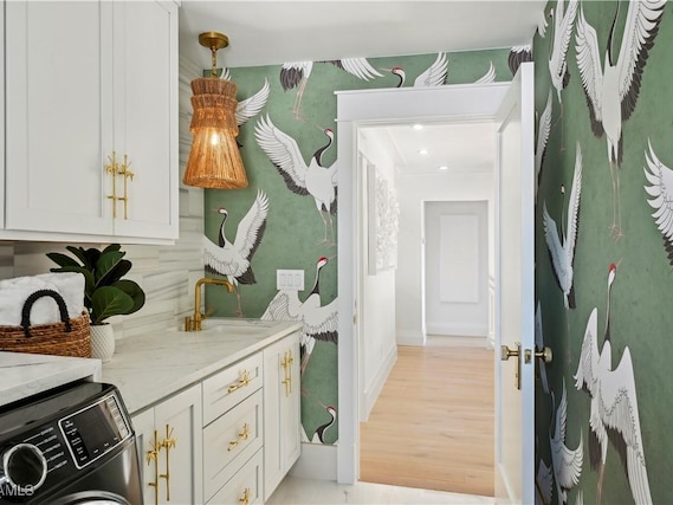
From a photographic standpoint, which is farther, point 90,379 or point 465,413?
point 465,413

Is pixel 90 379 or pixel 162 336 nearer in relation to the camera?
pixel 90 379

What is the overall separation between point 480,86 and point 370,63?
0.61 meters

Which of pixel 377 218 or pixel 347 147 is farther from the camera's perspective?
pixel 377 218

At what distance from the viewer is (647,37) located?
114 centimetres

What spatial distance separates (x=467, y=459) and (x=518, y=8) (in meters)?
2.56

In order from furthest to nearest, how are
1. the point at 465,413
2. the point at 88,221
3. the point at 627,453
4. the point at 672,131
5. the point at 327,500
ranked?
the point at 465,413
the point at 327,500
the point at 88,221
the point at 627,453
the point at 672,131

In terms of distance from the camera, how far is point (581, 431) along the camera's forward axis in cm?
162

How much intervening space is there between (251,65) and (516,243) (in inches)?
72.1

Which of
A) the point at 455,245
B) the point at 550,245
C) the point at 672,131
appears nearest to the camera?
the point at 672,131

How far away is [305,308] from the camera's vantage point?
2785mm

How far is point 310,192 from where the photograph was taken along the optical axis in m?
2.78

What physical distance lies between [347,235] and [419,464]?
1.51 meters

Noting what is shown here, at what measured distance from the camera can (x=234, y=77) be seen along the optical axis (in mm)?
2857

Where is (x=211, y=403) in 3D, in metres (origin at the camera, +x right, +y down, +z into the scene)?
(-0.44, 0.54, 1.72)

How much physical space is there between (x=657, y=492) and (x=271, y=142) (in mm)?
2353

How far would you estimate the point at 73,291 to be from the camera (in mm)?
1395

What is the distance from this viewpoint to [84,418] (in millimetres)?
949

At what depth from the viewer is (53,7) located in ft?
4.50

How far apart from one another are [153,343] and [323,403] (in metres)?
1.11

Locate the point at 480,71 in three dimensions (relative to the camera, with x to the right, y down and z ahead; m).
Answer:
(0.76, -0.96, 2.59)

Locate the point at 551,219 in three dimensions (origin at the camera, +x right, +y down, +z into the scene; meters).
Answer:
(0.89, -0.14, 2.03)

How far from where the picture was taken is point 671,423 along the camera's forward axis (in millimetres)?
1039
